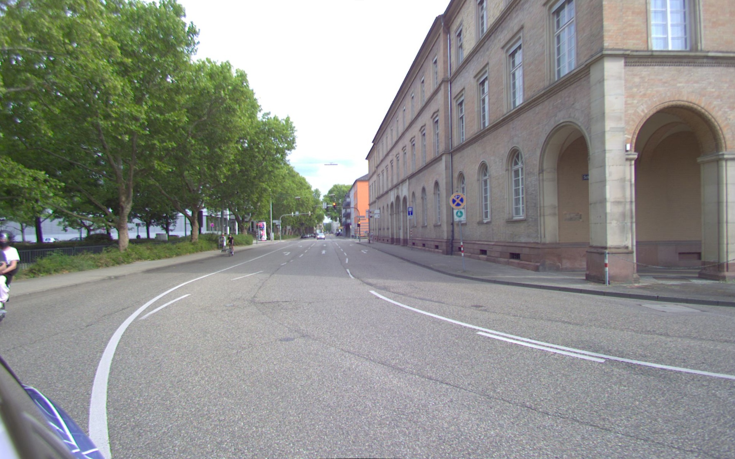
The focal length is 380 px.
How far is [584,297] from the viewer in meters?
8.94

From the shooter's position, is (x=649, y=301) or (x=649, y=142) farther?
(x=649, y=142)

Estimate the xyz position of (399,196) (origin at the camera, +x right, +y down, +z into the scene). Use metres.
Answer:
(3.61, -2.95, 36.31)

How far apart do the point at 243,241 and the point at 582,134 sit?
44978mm

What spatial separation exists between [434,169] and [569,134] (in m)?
12.4

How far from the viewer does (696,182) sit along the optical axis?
13.4 metres

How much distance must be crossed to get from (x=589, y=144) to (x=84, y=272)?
1986 centimetres

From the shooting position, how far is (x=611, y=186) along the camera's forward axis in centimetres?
998

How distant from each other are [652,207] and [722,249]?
3.28 m

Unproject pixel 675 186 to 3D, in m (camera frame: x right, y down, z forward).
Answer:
(10.97, -1.41, 13.34)

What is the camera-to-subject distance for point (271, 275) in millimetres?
14642

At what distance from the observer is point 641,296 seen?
28.4ft

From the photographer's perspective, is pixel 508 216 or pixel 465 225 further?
pixel 465 225

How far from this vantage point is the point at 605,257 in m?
10.0

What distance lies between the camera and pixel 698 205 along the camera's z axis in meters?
13.4

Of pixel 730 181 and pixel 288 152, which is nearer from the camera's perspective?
pixel 730 181

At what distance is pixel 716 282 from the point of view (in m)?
10.0

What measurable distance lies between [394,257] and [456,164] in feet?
22.6

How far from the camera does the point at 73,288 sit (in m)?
12.4

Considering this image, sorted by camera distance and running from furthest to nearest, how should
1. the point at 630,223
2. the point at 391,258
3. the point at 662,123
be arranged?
1. the point at 391,258
2. the point at 662,123
3. the point at 630,223

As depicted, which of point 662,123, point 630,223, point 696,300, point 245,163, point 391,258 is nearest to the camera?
point 696,300

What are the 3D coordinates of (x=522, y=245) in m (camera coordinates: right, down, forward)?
(6.04, 0.63, 14.36)

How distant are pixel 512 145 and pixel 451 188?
287 inches
